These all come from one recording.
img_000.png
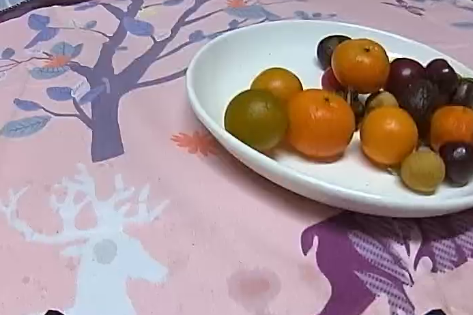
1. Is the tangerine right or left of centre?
Right
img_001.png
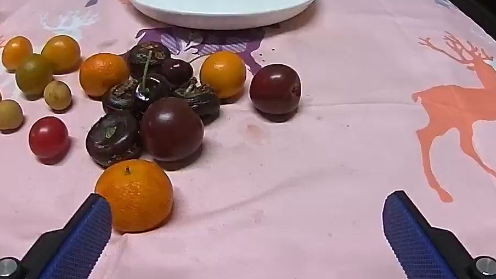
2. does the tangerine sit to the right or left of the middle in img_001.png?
Left
